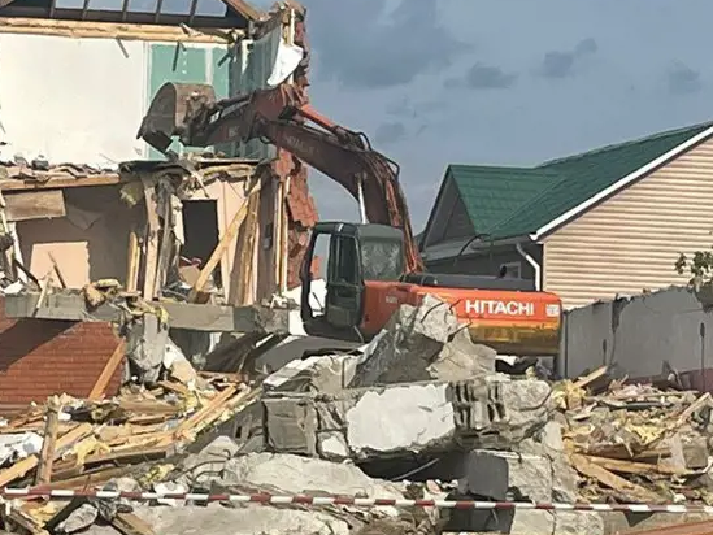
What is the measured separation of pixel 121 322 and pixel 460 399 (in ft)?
49.0

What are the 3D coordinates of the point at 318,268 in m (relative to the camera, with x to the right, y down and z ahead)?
(-0.57, 0.01, 28.73)

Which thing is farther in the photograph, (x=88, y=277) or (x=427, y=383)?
(x=88, y=277)

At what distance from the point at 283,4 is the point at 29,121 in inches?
210

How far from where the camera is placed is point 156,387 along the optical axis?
2512 cm

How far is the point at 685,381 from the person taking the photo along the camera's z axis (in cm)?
2482

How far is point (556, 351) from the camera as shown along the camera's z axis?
24946 millimetres

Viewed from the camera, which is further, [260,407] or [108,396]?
[108,396]

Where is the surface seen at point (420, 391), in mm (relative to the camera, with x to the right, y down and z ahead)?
(573, 1119, 17338)

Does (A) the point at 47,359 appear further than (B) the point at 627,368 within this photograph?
Yes

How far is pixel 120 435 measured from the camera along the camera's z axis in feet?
68.6

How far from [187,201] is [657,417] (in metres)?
15.7

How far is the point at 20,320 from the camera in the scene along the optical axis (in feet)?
114

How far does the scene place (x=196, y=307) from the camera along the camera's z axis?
105 ft

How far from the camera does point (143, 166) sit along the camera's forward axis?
34.8 m

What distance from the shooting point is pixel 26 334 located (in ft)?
115

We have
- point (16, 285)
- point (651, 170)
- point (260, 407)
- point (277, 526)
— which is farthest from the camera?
point (651, 170)

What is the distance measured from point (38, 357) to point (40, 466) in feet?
52.1

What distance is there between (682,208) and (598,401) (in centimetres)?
2011

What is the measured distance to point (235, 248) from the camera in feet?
116

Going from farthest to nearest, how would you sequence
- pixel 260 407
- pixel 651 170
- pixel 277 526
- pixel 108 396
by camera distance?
pixel 651 170 > pixel 108 396 > pixel 260 407 > pixel 277 526

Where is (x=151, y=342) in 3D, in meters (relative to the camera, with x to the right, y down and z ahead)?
(-2.94, 1.07, 27.36)

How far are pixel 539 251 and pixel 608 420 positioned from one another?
20.0m
